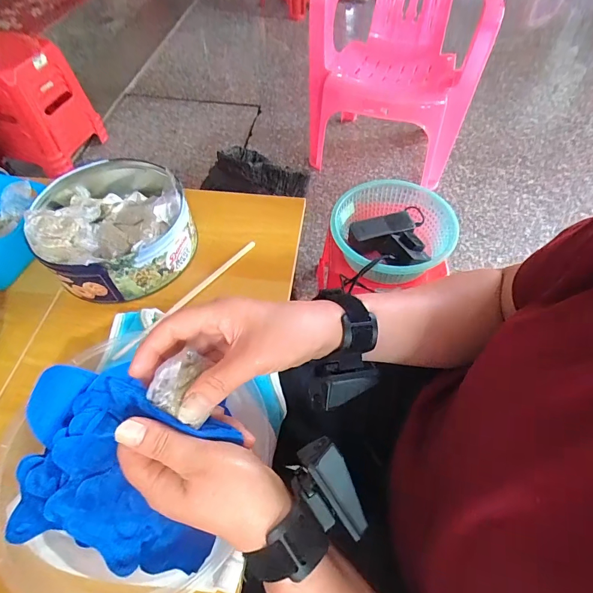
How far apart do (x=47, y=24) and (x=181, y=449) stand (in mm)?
2236

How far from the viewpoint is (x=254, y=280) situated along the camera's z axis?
19.22 inches

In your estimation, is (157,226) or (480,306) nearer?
(480,306)

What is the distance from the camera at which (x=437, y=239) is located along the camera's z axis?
0.75 metres

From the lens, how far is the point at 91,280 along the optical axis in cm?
43.4

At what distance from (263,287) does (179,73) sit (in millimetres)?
1441

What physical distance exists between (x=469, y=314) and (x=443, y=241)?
400 millimetres

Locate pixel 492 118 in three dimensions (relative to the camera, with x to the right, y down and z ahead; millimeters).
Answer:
(738, -672, 1427)

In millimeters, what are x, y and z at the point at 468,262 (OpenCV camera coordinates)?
(487, -96, 1074)

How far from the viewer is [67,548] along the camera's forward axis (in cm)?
32.9

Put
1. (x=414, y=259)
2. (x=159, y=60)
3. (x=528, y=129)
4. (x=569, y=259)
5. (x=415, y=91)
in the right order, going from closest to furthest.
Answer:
(x=569, y=259) < (x=414, y=259) < (x=415, y=91) < (x=528, y=129) < (x=159, y=60)

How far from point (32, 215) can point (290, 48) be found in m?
1.60

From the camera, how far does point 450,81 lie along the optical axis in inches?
39.88

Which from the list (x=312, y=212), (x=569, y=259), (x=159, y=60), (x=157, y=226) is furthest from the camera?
(x=159, y=60)

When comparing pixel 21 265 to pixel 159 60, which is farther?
pixel 159 60

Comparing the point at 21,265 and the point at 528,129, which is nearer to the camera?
the point at 21,265

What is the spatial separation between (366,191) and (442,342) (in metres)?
0.49

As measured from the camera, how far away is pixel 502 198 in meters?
1.20

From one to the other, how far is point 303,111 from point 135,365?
1.44 metres

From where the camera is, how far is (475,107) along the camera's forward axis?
4.670ft

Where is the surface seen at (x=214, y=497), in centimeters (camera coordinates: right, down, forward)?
(-5.1, 12.6, 23.8)

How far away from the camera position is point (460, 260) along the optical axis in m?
1.08

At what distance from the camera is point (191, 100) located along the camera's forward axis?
147.7 centimetres
